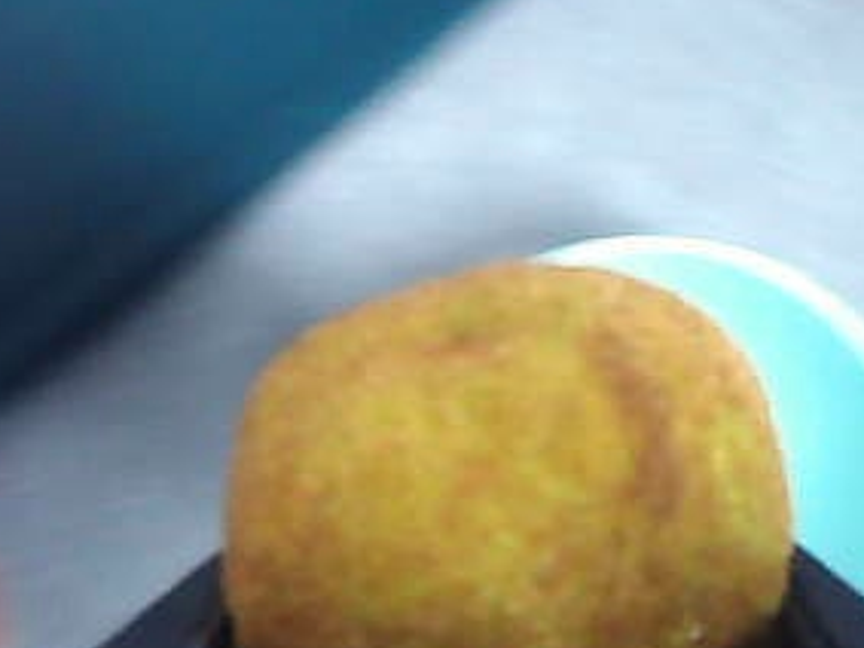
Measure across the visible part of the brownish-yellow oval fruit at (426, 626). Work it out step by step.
Real span ≈ 4.2 cm
Edges: (236, 626), (770, 626)
Span in pixels = 770 − 236 = 534 px
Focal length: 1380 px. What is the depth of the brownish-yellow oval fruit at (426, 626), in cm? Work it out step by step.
Depth = focal length × real span ÷ span in pixels = 1380 × 4.2 ÷ 534 = 10.9 cm
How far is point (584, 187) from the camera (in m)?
0.360
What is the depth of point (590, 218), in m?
0.357
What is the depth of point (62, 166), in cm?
32.7
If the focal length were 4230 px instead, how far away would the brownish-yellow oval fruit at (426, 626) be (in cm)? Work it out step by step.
Depth = focal length × real span ÷ span in pixels = 4230 × 4.2 ÷ 534 = 33.3 cm
